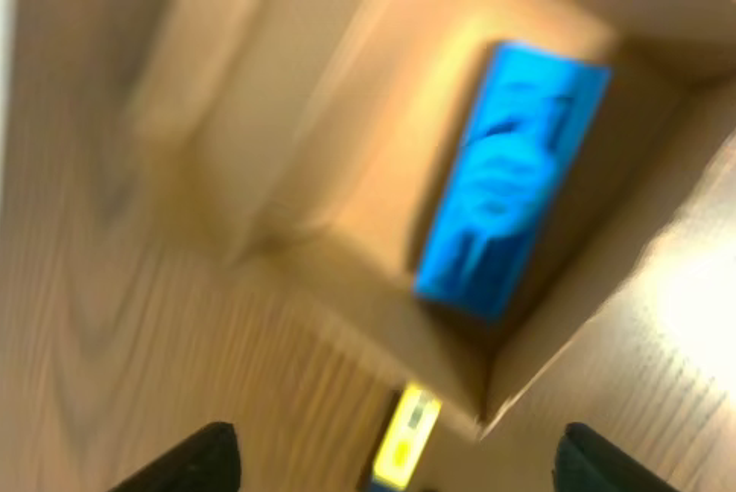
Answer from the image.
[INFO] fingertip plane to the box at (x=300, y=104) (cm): 16.1
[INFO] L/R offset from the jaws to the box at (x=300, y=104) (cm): left by 4.1
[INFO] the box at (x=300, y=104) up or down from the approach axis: up
